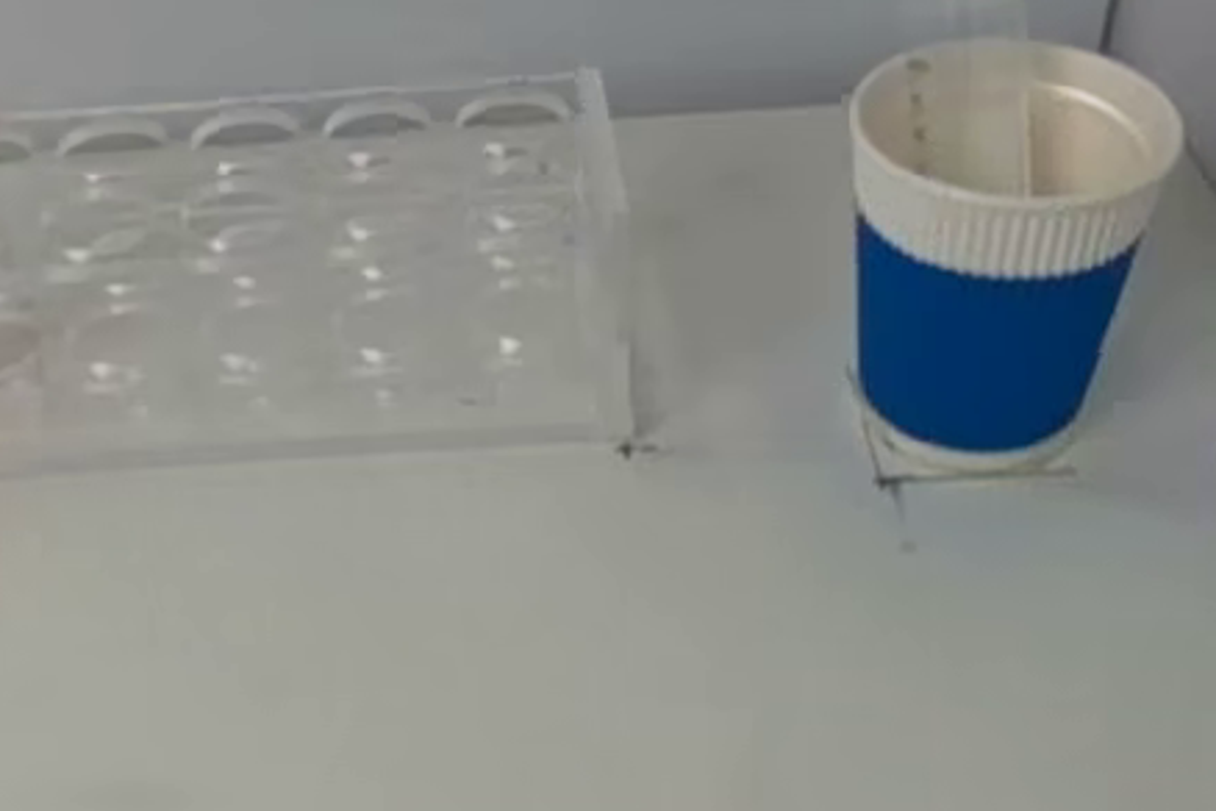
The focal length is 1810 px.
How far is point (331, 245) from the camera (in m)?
0.55
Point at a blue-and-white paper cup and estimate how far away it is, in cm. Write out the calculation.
Position in the image: (995, 251)
Endpoints: (1014, 39), (1024, 461)
Span in pixels = √((1024 - 1014)² + (461 - 39)²) = 422 px
Real span ≈ 10.7 cm
Depth = focal length × real span / span in pixels = 1810 × 10.7 / 422 = 45.9 cm
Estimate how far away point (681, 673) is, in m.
0.43
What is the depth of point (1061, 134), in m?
0.45
